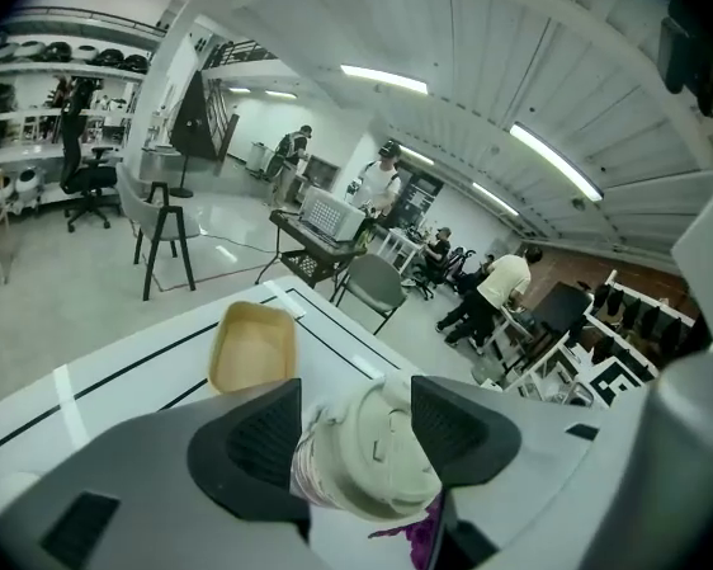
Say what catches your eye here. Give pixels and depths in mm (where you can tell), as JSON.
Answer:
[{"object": "cup", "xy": [376, 453]}, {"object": "tray", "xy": [254, 347], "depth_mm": 290}]

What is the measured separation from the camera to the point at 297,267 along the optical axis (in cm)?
154.9

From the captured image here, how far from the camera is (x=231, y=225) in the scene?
230.1 centimetres

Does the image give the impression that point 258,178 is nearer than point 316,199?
No

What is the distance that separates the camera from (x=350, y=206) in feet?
4.75

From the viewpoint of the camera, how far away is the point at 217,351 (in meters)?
0.23

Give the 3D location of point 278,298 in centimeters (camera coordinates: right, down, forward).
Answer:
(-18.3, 3.2, 42.7)

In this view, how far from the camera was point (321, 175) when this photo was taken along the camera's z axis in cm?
435.8

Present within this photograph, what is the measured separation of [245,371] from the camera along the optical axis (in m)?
0.25

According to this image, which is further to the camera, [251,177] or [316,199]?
[251,177]

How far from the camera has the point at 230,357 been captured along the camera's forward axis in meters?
0.25

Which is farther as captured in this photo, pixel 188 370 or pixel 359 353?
pixel 359 353

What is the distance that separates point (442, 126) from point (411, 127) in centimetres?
106.6

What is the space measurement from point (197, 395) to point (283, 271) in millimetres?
1983

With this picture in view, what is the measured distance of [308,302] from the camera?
18.75 inches

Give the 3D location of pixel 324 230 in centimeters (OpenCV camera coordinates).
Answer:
(-25.7, -43.5, 147.3)

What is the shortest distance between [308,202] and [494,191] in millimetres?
4848

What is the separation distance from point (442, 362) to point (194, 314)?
8.394 feet
